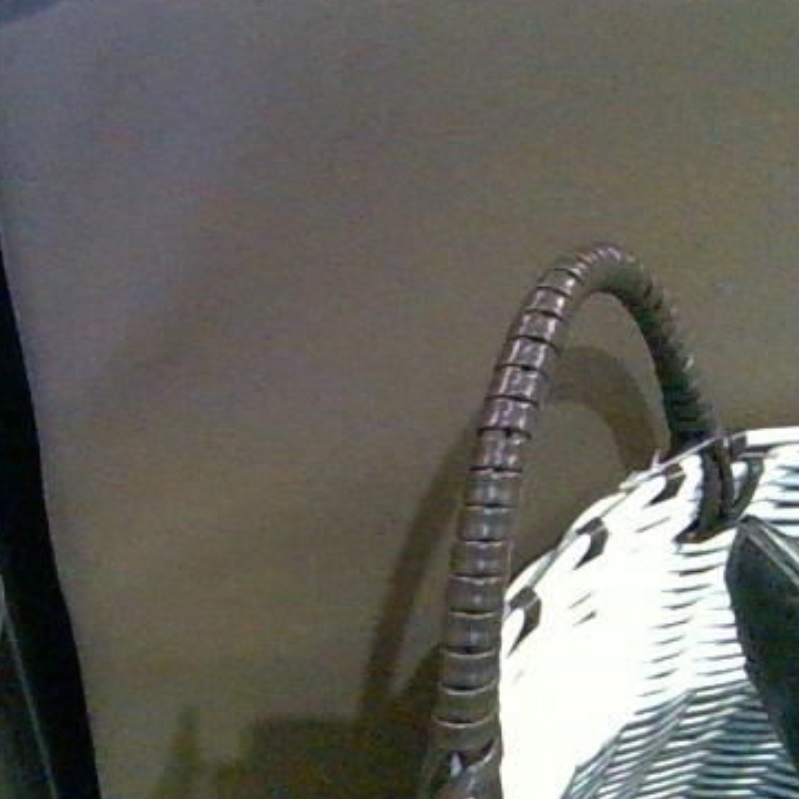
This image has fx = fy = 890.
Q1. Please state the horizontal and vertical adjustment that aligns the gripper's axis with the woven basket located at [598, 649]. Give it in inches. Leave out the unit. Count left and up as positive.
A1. (-3.3, -5.1)

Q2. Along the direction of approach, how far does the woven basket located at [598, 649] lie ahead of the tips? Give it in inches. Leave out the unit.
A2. 3.9

